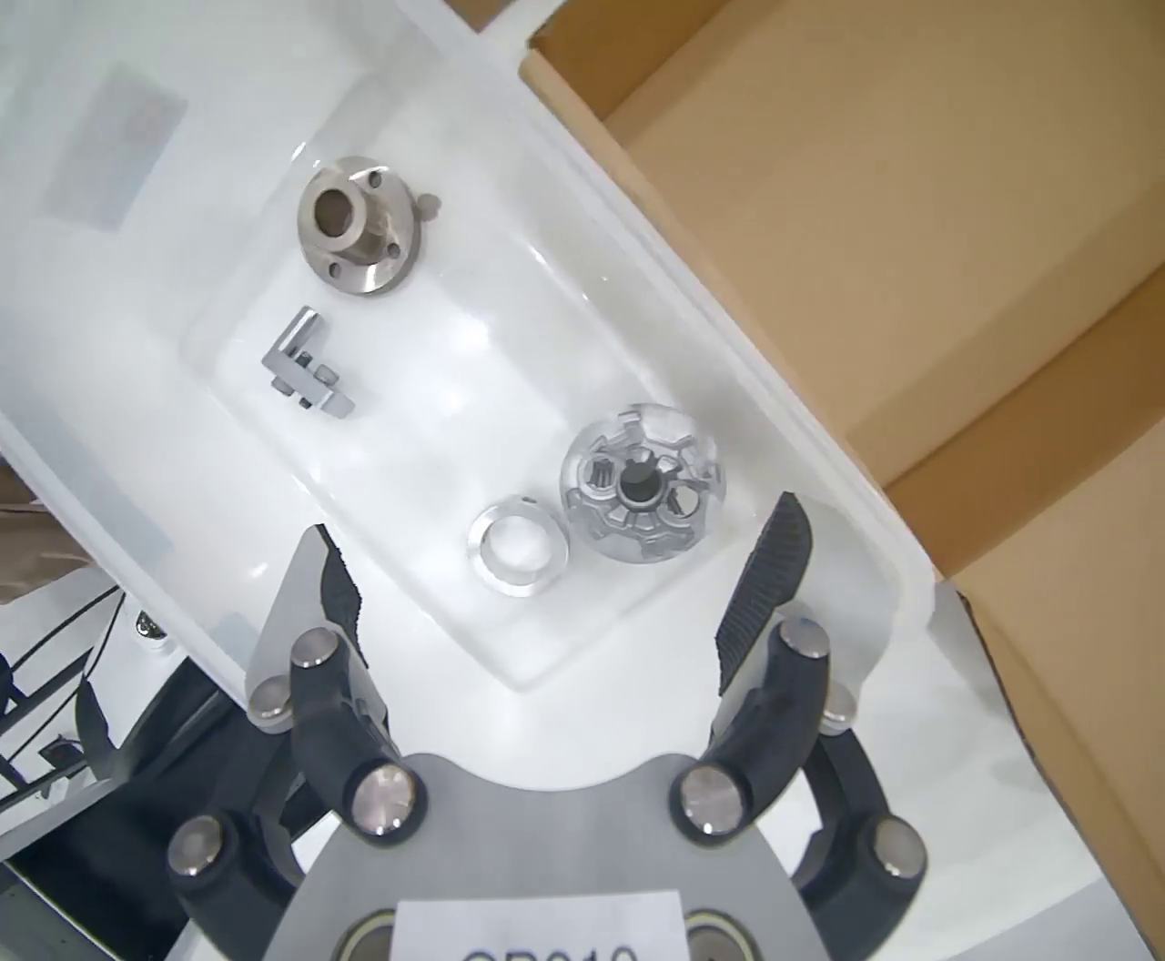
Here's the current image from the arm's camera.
To place the flange at the toothed hub, the robot would have to move it horizontally to the right in the image.
Which way the small bracket moves to reach the toothed hub, left or right in the image: right.
Toward the toothed hub, the flange must move in the image in this vertical direction: down.
